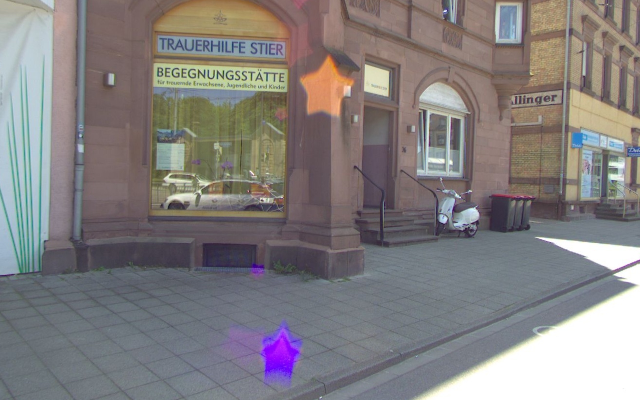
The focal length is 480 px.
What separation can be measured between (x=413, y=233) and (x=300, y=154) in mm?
4563

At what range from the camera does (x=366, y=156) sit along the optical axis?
12259 millimetres

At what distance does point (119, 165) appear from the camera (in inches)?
260

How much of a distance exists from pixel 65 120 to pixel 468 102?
1136 cm

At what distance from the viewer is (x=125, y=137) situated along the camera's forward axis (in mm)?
6671

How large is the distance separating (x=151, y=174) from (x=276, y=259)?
2.40 metres

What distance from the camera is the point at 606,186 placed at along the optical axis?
25.2 m

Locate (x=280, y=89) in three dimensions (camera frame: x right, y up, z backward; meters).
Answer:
(-0.62, 1.65, -7.42)

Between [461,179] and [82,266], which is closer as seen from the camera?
[82,266]

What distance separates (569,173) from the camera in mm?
20747

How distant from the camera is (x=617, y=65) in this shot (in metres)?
25.2

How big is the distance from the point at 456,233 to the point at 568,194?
10.1m

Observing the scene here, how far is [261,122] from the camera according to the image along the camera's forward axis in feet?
25.3

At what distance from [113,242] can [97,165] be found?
106 centimetres

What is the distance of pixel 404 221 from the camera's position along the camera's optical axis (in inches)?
442

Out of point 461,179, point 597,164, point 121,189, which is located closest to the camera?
point 121,189

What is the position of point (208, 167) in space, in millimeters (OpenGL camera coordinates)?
(-1840, 512, -7716)

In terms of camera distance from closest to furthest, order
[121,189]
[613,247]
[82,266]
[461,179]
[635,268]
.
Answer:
[82,266] → [121,189] → [635,268] → [613,247] → [461,179]

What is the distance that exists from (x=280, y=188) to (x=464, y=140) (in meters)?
8.44

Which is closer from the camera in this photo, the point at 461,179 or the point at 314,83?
the point at 314,83

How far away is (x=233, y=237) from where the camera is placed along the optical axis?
7.01 metres

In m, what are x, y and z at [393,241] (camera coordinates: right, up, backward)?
(1.43, -0.79, -9.84)

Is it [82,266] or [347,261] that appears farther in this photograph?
[347,261]
